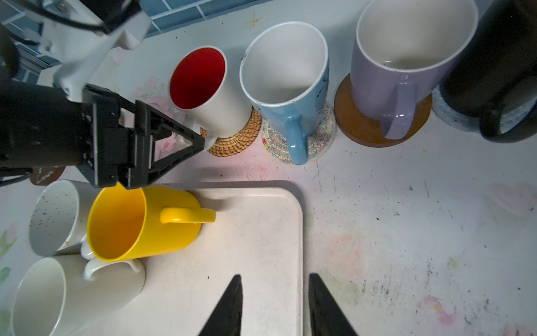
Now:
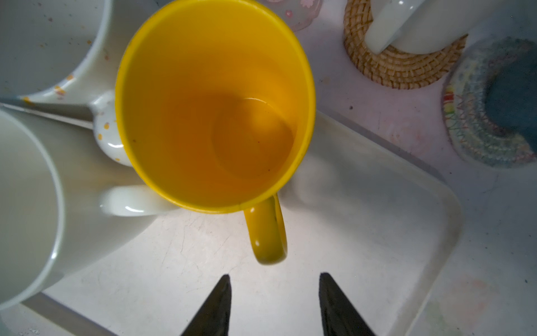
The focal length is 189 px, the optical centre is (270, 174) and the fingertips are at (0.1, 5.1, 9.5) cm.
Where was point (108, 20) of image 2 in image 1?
[78, 208]
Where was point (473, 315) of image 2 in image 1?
[356, 264]
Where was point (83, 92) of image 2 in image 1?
[76, 238]
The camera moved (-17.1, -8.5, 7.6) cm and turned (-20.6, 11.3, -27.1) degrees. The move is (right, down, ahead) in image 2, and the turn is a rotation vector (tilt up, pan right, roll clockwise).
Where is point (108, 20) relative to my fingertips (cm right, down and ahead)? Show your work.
Same point in image 1: (78, 208)
Lens distortion: small
Corrected for the turn = (78, 208) rotated by (20.6, -11.3, 27.1) degrees = (-20, -1)
Disparity in x = -20 - 108 = -128 px
Pixels from centre = -20 - 270 = -290 px
Depth = (focal length × move right - pixels from centre × move ahead) / disparity = (189 × (-17.1) - (-290) × 7.6) / (-128) = (-3231.9 - (-2204)) / (-128) = -1027.9 / (-128) = 8.0 cm
Right of the camera ≈ -7.0 cm
Down from the camera ≈ -6.1 cm
From the fingertips = (right, down, depth) - fingertips = (-7.0, -6.1, 8.0) - (0.1, 5.1, 9.5) = (-7.1, -11.2, -1.5) cm
Is that point where the fingertips would close? no
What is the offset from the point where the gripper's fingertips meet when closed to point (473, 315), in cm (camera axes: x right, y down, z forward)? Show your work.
Same point in image 1: (356, 264)
Lens distortion: small
Corrected for the turn = (356, 264) rotated by (20.6, -11.3, 27.1) degrees = (281, 206)
Disparity in x = 281 - 473 = -192 px
Pixels from centre = 281 - 270 = 11 px
Depth = (focal length × move right - pixels from centre × move ahead) / disparity = (189 × (-17.1) - 11 × 7.6) / (-192) = (-3231.9 - 83.6) / (-192) = -3315.5 / (-192) = 17.3 cm
Right of the camera ≈ 18.7 cm
Down from the camera ≈ 12.2 cm
From the fingertips = (right, down, depth) - fingertips = (18.7, 12.2, 17.3) - (0.1, 5.1, 9.5) = (18.6, 7.1, 7.8) cm
Is that point where the fingertips would close? no
